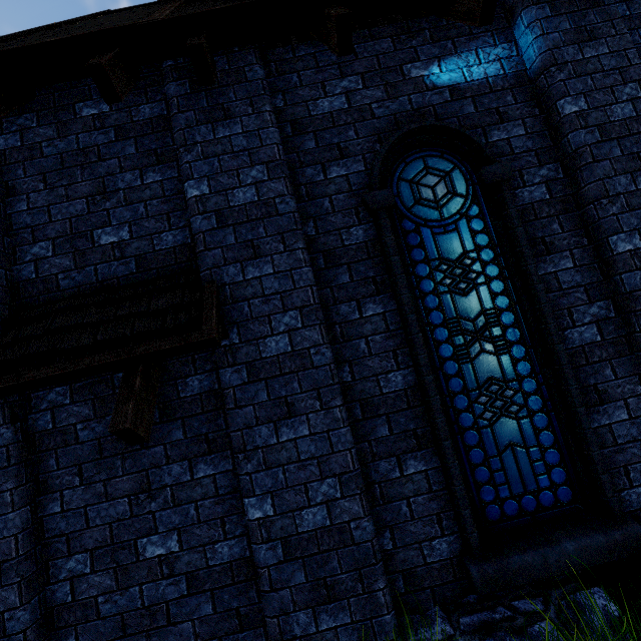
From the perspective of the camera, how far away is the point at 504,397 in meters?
3.05

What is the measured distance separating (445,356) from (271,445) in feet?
5.98

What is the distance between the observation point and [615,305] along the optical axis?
10.3ft

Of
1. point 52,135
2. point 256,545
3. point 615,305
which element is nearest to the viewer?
point 256,545

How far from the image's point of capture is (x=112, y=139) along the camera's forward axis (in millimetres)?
3434

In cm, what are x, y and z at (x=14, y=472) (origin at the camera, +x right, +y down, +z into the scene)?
(-267, 132, 279)

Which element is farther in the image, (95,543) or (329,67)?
(329,67)

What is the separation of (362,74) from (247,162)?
1689 mm

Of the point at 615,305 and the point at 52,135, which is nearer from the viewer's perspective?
the point at 615,305

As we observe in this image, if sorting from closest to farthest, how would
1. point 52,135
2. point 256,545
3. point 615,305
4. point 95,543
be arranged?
point 256,545 < point 95,543 < point 615,305 < point 52,135

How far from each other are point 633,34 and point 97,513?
7.43 meters

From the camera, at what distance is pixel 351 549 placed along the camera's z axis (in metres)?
2.65

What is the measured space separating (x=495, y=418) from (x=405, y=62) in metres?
3.88

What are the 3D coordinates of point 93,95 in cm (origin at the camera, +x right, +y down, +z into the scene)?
(-248, -246, 351)

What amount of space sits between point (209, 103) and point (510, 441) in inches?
174

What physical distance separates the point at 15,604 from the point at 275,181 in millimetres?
4233

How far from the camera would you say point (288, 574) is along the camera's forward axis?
2631 millimetres

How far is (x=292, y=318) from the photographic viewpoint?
115 inches

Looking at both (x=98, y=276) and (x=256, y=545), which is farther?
(x=98, y=276)

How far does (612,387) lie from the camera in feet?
9.96

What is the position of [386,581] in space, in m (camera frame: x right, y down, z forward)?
(0.54, 2.16, 2.65)

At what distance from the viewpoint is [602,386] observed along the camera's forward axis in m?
3.04

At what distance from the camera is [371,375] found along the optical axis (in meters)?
3.07
